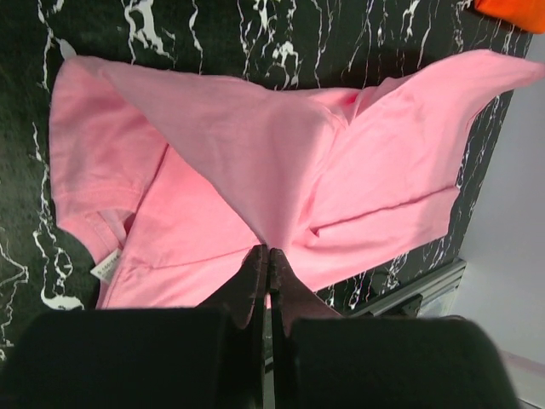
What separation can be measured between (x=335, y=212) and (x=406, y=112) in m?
0.167

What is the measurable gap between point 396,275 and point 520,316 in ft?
1.301

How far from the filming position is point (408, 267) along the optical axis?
0.646 meters

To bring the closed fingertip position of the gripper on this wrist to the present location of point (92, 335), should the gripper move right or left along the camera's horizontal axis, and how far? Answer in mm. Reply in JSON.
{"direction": "left", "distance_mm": 16}

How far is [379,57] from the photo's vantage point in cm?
38.8

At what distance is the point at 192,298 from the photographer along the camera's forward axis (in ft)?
1.124

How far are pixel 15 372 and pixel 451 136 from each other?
621 millimetres

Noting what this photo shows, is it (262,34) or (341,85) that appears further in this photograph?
(341,85)

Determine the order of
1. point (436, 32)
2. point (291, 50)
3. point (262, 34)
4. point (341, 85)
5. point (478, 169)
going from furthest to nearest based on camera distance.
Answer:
point (478, 169) → point (436, 32) → point (341, 85) → point (291, 50) → point (262, 34)

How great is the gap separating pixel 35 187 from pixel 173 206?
0.332 ft

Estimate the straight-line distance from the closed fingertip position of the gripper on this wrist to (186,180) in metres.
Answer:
0.168

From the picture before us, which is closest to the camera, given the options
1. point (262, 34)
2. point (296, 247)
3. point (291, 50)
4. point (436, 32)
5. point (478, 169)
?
point (262, 34)

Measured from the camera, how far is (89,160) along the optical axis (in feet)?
0.764

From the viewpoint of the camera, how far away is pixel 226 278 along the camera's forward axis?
361mm

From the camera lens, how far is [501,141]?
71.5 centimetres

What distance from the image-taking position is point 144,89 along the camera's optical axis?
22.6 centimetres

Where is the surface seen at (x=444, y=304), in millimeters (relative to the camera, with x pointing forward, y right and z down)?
(858, 446, 252)

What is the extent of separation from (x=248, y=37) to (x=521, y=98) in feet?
2.181

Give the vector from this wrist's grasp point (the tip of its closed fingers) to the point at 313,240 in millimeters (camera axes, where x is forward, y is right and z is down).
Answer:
(273, 53, 23)

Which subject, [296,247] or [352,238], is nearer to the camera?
[296,247]

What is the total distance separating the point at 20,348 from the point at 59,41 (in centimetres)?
24.3

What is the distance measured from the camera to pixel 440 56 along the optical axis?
1.509 ft

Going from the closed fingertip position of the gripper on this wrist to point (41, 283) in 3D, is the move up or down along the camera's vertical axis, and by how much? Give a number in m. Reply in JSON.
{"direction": "down", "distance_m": 0.040}

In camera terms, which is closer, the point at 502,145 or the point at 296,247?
the point at 296,247

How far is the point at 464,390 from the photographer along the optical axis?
29 mm

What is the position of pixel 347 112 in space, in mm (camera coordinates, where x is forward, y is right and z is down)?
(366, 82, -106)

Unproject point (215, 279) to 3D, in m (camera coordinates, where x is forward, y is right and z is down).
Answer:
(0.352, -0.062, 0.076)
